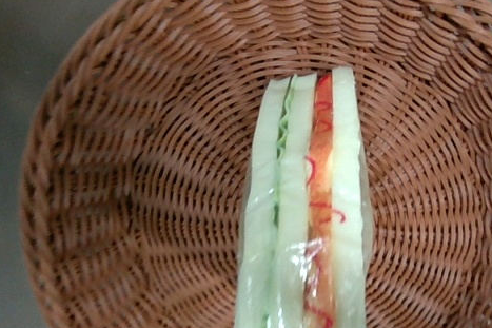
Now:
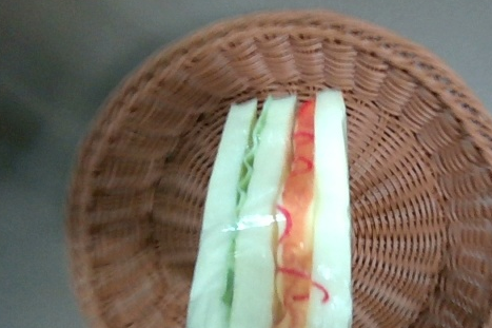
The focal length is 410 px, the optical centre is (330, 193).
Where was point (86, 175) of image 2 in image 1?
[43, 148]
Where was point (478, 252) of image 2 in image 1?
out of view
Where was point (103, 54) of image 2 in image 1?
[69, 1]
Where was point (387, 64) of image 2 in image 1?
[422, 9]
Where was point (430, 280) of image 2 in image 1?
[461, 278]
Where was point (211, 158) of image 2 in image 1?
[201, 130]
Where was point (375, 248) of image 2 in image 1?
[399, 240]
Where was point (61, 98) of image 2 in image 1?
[19, 56]
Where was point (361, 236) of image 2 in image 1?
[382, 226]
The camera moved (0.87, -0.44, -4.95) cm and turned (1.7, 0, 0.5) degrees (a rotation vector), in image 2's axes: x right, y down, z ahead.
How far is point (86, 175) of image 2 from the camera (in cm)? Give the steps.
Same point in image 1: (43, 148)
Lens distortion: small
Corrected for the turn = (43, 148) rotated by (-1.7, 0, -0.5) degrees = (43, 163)
Disparity in x = 43 − 86 = -43 px
Pixels from centre = 43 − 330 = -287 px
Depth = (focal length × move right − pixels from centre × move ahead) ÷ disparity = (410 × 0.87 − (-287) × (-4.95)) ÷ (-43) = (356.7 − 1420.65) ÷ (-43) = -1063.95 ÷ (-43) = 24.7 cm
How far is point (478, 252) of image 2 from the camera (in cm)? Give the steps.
Same point in image 1: out of view, so can't triangulate
Estimated depth ≈ 27.7 cm
